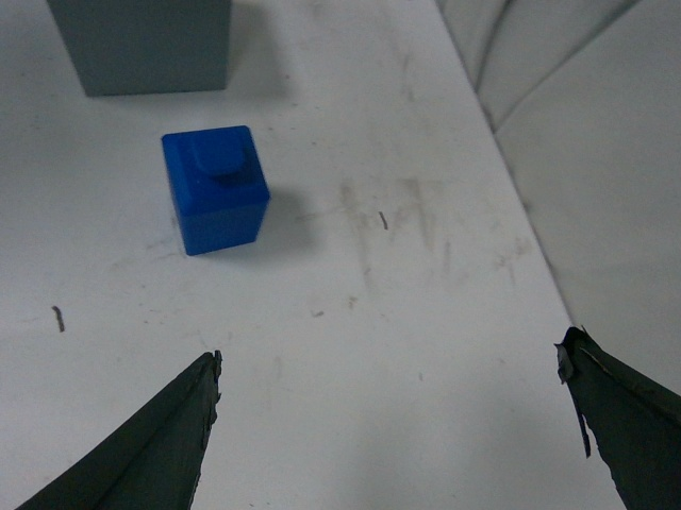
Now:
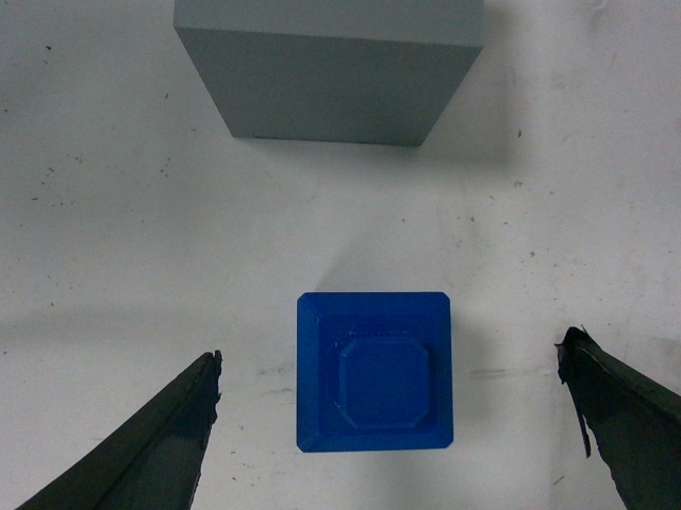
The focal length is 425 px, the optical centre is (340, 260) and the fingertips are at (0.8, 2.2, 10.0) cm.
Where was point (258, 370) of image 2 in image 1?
[145, 246]
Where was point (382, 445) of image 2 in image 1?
[227, 203]
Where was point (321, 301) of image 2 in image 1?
[175, 137]
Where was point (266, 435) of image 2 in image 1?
[164, 287]
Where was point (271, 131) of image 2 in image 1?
[118, 88]
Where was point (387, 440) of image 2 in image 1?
[231, 195]
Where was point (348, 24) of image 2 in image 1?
out of view
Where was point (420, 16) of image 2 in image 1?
out of view
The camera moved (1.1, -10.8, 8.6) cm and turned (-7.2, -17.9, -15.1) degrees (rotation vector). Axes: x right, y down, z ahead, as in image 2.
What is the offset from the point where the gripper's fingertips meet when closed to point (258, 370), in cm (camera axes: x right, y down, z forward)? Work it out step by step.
Match in image 1: (145, 246)
Lens distortion: small
Corrected for the turn = (145, 246) rotated by (7.2, 17.9, 15.1) degrees = (303, 165)
Disparity in y = 165 - 370 = -205 px
Pixels from centre = 165 - 260 = -95 px
Depth = (focal length * move down - pixels from centre * move ahead) / disparity = (425 * (-10.8) - (-95) * 8.6) / (-205) = (-4590 - (-817)) / (-205) = -3773 / (-205) = 18.4 cm
Right of the camera = (x - centre x) * depth / focal length = (258 - 340) * 18.4 / 425 = -3.6 cm
Down from the camera = (y - centre y) * depth / focal length = (370 - 260) * 18.4 / 425 = 4.8 cm
From the fingertips = (right, down, depth) - fingertips = (-3.6, 4.8, 18.4) - (0.8, 2.2, 10.0) = (-4.4, 2.6, 8.4) cm
Between the fingers? no
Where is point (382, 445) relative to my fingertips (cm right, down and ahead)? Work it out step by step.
Match in image 1: (227, 203)
Lens distortion: small
Corrected for the turn = (227, 203) rotated by (7.2, 17.9, 15.1) degrees = (386, 140)
Disparity in y = 140 - 445 = -305 px
Pixels from centre = 140 - 260 = -120 px
Depth = (focal length * move down - pixels from centre * move ahead) / disparity = (425 * (-10.8) - (-120) * 8.6) / (-305) = (-4590 - (-1032)) / (-305) = -3558 / (-305) = 11.7 cm
Right of the camera = (x - centre x) * depth / focal length = (382 - 340) * 11.7 / 425 = 1.2 cm
Down from the camera = (y - centre y) * depth / focal length = (445 - 260) * 11.7 / 425 = 5.1 cm
From the fingertips = (right, down, depth) - fingertips = (1.2, 5.1, 11.7) - (0.8, 2.2, 10.0) = (0.4, 2.9, 1.7) cm
Between the fingers? no
